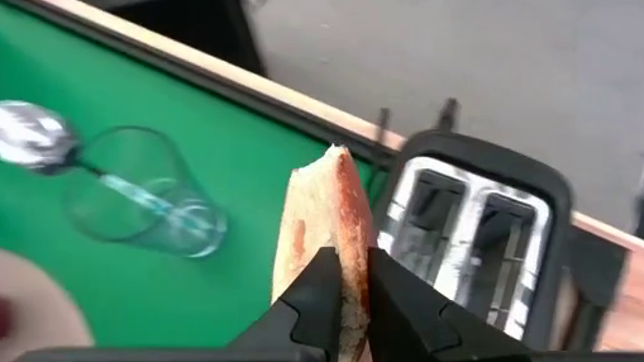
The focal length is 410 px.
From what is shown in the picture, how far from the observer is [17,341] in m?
0.398

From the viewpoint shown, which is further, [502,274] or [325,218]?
[502,274]

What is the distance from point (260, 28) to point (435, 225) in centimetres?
145.7

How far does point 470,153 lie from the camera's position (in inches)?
10.19

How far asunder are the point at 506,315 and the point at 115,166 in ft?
1.370

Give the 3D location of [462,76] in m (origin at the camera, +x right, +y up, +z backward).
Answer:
(0.475, 0.352, -1.421)

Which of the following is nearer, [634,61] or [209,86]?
[209,86]

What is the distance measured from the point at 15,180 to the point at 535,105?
1409 mm

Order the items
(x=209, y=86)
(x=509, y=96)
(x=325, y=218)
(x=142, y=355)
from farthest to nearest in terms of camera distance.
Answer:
1. (x=509, y=96)
2. (x=209, y=86)
3. (x=325, y=218)
4. (x=142, y=355)

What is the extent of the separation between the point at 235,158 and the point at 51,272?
9.01 inches

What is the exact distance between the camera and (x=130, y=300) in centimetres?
40.8

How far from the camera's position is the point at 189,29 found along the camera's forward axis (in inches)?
39.25

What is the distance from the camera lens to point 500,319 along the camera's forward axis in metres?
0.237

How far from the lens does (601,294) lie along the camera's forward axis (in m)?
0.362

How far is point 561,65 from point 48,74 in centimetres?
148.2

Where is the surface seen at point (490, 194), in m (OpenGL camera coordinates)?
(0.104, -0.008, -0.257)

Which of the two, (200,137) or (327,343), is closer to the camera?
(327,343)

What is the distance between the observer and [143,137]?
47.0 cm

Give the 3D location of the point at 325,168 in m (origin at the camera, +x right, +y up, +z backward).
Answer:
(0.001, 0.003, -0.119)

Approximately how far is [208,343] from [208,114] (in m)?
0.249

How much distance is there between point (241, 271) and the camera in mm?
412

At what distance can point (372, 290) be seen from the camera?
91mm

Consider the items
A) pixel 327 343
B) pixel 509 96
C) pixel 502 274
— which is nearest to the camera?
pixel 327 343
